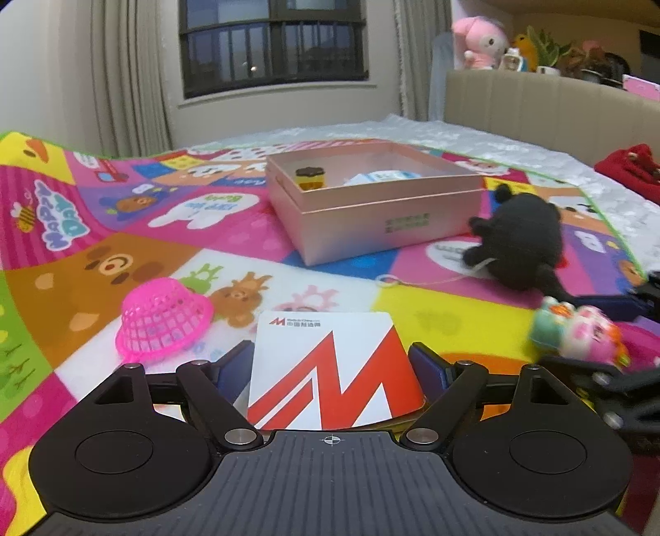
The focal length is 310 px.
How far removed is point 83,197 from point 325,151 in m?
0.436

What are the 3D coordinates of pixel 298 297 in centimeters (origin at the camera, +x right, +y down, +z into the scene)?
(-2.5, 1.8, 23.0)

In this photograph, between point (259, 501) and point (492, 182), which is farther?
point (492, 182)

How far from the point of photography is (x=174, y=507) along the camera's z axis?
0.123ft

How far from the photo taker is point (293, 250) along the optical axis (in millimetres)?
297

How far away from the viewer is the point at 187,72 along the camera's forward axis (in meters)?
1.638

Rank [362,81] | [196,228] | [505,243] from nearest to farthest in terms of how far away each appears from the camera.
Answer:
[505,243] < [196,228] < [362,81]

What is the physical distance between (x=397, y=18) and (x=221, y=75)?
140.6 cm

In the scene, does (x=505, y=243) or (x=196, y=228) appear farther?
(x=196, y=228)

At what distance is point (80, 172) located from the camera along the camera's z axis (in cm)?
43.7

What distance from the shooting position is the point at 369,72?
2.005 m

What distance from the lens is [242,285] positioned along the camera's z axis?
0.815ft

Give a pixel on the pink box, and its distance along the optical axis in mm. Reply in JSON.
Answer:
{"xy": [371, 214], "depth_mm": 262}

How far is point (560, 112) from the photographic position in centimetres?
85.2

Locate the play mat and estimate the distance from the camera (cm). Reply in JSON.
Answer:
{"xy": [103, 255], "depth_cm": 31.2}

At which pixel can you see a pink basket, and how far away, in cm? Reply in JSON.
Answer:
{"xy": [163, 326], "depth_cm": 17.9}

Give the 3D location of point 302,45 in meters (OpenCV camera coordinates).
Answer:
(-0.214, -1.670, 1.827)

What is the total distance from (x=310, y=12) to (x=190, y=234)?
2.296 m

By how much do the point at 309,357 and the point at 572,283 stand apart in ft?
0.791

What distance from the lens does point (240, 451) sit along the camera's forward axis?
5.6 centimetres
